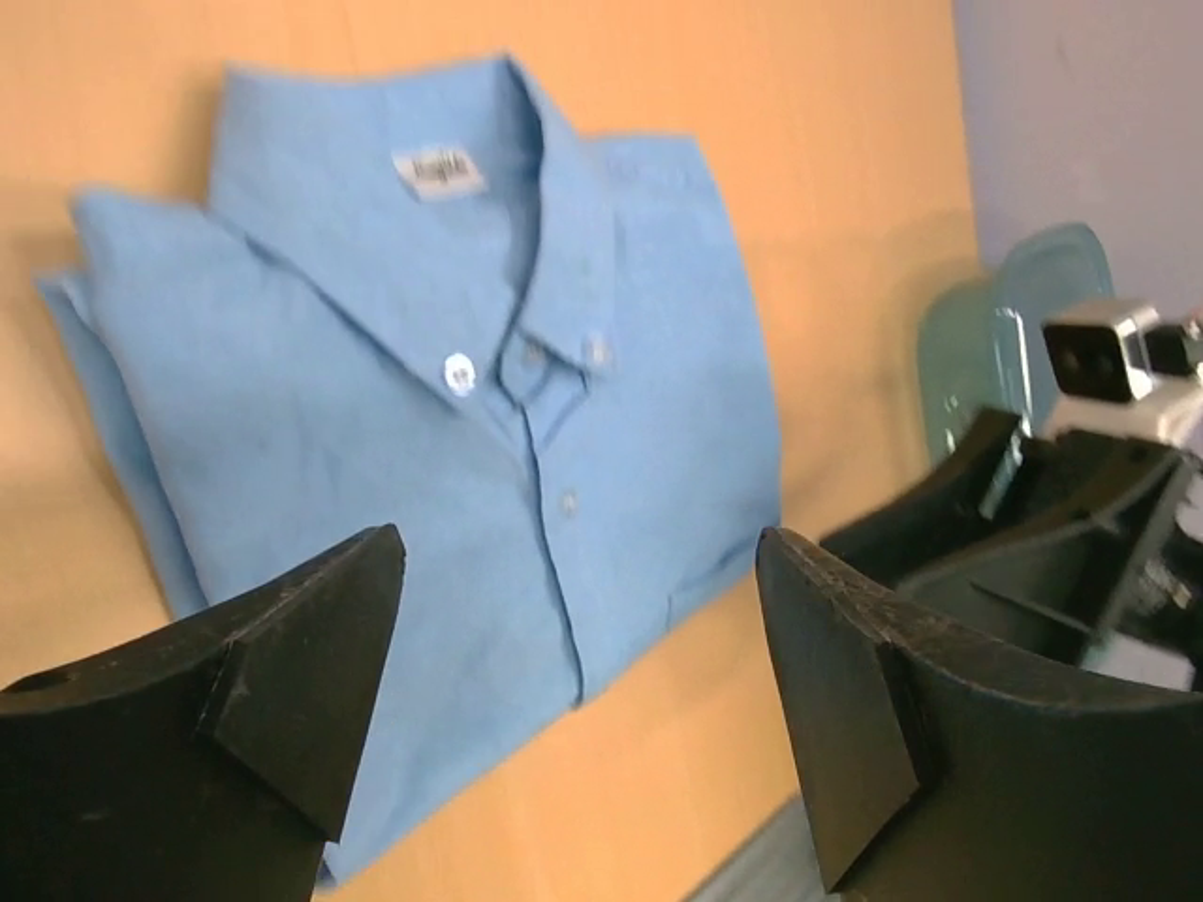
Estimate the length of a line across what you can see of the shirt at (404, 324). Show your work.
Actual size ≈ 25.2 cm
Edge pixels: (268, 75), (603, 689)
Size in pixels = sqrt((603 - 268)^2 + (689 - 75)^2) = 699 px
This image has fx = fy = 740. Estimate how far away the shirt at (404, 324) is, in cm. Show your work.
Distance = focal length * actual size / size in pixels = 740 * 25.2 / 699 = 26.7 cm
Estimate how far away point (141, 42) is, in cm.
22.5
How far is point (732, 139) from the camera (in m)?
0.425
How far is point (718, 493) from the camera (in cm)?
35.3
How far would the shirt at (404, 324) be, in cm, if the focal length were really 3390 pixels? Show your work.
Distance = focal length * actual size / size in pixels = 3390 * 25.2 / 699 = 122.2 cm
